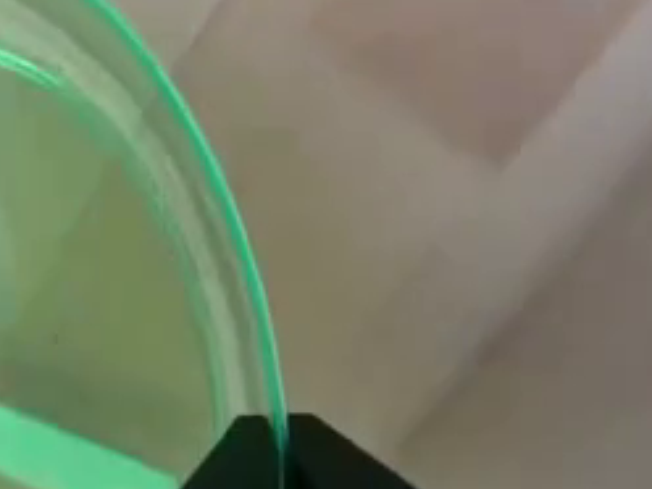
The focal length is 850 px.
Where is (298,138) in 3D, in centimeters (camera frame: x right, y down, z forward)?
(-0.4, -1.5, 12.1)

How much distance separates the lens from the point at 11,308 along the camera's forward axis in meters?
0.14

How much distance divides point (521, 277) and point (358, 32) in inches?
1.52

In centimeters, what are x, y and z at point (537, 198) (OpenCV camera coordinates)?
(2.6, -0.6, 11.3)

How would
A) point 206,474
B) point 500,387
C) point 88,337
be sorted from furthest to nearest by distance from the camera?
point 88,337 > point 500,387 > point 206,474

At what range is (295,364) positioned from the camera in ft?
0.41

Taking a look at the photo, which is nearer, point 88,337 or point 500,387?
point 500,387

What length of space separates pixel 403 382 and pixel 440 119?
0.118ft

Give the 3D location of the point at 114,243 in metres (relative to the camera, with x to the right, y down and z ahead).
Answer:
(-0.034, 0.000, 0.135)

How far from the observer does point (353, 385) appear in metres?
0.12

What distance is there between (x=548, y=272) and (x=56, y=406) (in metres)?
0.08

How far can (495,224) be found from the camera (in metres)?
0.11

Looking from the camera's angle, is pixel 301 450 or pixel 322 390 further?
pixel 322 390

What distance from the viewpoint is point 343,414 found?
0.12 m

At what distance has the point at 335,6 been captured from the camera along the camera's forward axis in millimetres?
118

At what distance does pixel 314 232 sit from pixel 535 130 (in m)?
0.03

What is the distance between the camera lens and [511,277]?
0.12 m

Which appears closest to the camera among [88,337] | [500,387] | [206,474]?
[206,474]

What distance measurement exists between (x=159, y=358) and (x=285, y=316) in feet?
0.08

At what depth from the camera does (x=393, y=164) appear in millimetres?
118

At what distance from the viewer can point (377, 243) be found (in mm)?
119

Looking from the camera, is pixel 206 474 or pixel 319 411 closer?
pixel 206 474

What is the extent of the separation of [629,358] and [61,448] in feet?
0.30
